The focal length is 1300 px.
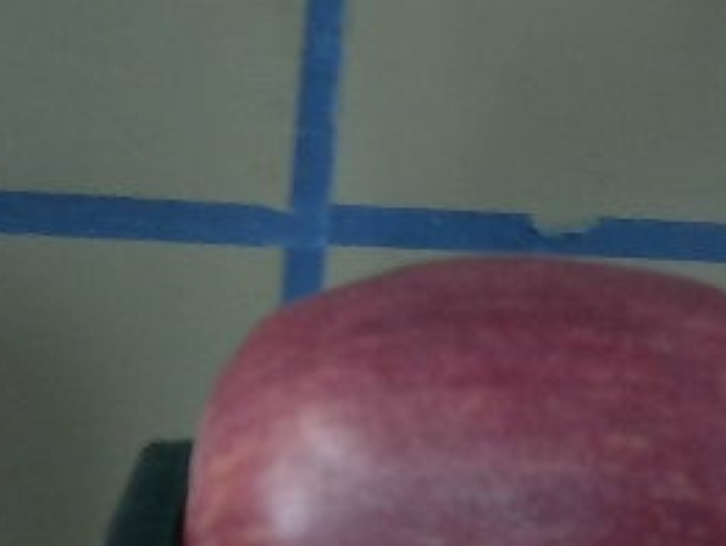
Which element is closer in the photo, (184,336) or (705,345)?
(705,345)

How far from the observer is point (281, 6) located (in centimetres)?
29.8

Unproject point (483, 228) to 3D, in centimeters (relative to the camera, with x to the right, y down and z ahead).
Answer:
(2.9, -1.1, 31.2)

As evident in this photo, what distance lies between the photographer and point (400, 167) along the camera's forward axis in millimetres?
307

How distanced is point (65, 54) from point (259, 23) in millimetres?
44

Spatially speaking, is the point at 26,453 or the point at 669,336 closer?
the point at 669,336

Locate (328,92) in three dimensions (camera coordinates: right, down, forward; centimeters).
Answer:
(-0.8, -4.2, 30.3)

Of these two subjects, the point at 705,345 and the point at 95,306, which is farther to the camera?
the point at 95,306

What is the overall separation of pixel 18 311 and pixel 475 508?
0.197 m

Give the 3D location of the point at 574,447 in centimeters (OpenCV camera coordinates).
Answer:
(2.1, 1.7, 12.6)

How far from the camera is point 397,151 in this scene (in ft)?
1.007

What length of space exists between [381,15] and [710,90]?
84 mm

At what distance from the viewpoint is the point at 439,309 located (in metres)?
0.139

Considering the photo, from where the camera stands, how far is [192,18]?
296 mm

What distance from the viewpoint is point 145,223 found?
0.987 feet

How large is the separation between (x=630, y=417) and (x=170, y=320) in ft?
0.624

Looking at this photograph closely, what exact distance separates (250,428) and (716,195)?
0.211 m

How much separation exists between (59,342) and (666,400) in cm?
19.9

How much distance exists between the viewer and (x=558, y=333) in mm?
135

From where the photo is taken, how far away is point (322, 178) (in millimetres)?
305

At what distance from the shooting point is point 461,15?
30.4 cm
